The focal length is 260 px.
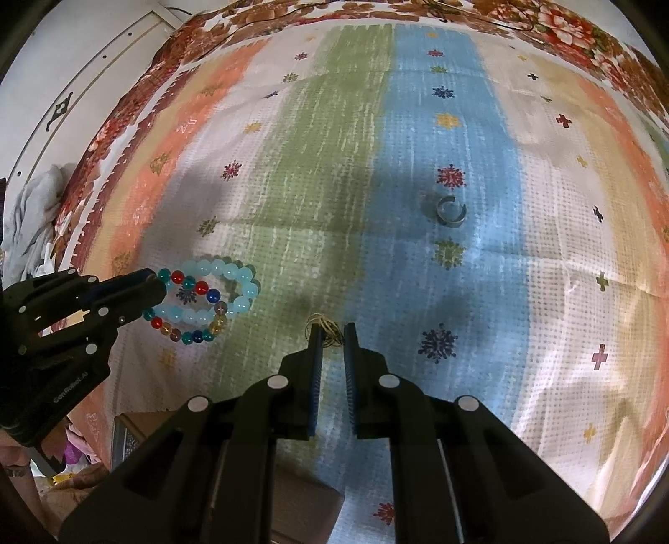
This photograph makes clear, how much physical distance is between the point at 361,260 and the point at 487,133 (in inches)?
6.30

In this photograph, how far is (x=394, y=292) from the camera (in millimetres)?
154

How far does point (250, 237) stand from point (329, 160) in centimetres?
8.8

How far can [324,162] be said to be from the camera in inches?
7.68

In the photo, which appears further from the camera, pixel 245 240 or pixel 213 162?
pixel 213 162

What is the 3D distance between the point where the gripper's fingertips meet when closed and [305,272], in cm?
5.8

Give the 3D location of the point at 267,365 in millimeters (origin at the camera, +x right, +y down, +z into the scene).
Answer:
(-44, 63, 157)

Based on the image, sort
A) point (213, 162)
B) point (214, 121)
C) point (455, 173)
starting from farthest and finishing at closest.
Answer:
point (214, 121)
point (213, 162)
point (455, 173)

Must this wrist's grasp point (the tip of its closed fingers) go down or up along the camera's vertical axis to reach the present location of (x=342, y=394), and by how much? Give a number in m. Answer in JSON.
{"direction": "down", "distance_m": 0.038}

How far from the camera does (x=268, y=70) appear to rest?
0.904 ft

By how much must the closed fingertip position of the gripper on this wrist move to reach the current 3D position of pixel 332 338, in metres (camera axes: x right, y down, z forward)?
(-0.002, 0.000, 0.008)

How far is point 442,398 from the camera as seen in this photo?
127mm

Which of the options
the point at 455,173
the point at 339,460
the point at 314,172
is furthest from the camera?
the point at 314,172

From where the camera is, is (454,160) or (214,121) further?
(214,121)

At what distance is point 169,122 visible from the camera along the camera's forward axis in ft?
0.968

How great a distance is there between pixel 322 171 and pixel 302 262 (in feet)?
0.250

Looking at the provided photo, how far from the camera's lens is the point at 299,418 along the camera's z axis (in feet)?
0.222

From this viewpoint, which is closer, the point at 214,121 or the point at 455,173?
the point at 455,173

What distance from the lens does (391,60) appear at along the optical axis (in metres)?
0.230

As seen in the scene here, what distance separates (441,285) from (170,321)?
7.23 inches

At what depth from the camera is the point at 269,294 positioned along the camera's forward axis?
171 millimetres

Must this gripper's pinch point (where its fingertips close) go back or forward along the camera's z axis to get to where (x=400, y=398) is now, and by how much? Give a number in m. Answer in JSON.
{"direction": "back", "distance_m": 0.060}

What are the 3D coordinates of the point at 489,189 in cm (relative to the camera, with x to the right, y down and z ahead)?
(11.3, -6.0, 15.6)

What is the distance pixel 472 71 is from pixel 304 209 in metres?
0.269

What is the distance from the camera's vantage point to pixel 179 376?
0.166m

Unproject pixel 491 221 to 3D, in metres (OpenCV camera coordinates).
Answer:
(0.108, -0.034, 0.150)
